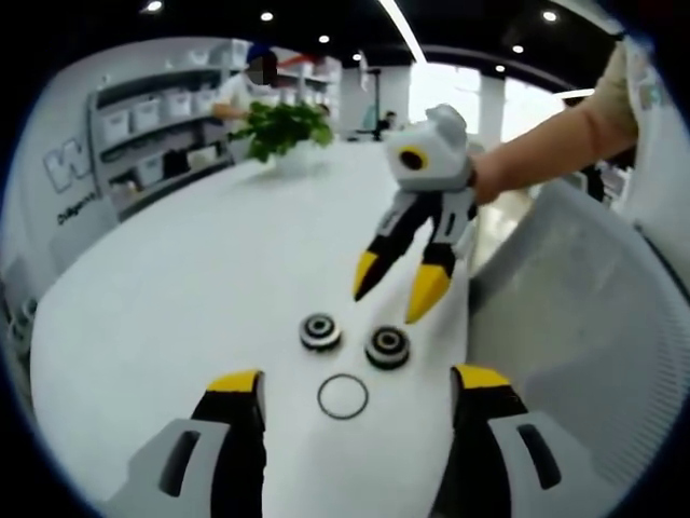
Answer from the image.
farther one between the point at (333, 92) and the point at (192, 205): The point at (333, 92)
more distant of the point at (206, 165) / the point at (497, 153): The point at (206, 165)
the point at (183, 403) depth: 151 millimetres
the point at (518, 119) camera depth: 3181 millimetres
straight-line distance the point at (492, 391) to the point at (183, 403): 256 millimetres
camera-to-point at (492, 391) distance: 73 millimetres
